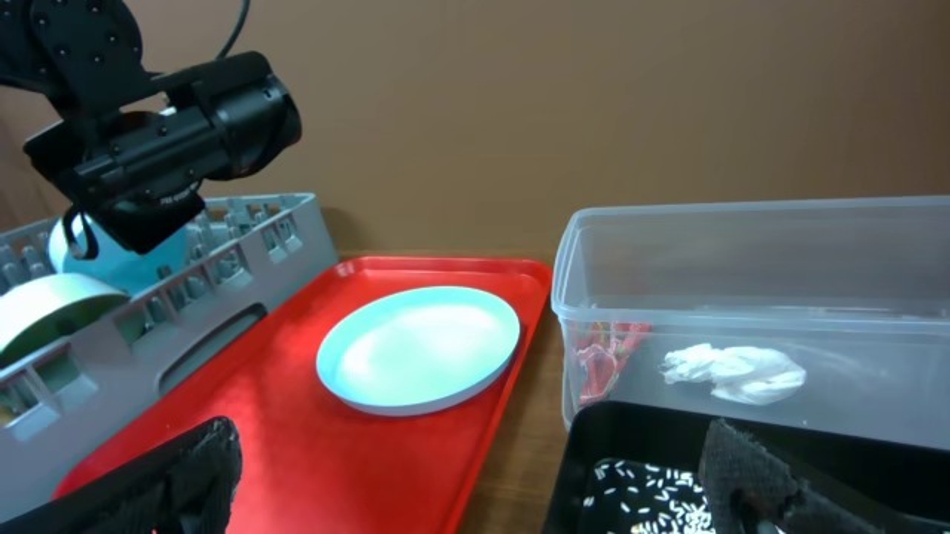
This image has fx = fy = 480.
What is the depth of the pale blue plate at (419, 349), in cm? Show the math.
Physical size ≈ 18.5 cm
Edges: (320, 376), (520, 326)
Size in the image = √((520 - 320)² + (376 - 326)²) = 206 px
Distance = focal length × physical size / size in the image = 480 × 18.5 / 206 = 43.1 cm
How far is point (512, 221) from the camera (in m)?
0.614
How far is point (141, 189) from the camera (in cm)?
27.1
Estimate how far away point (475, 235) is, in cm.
63.8
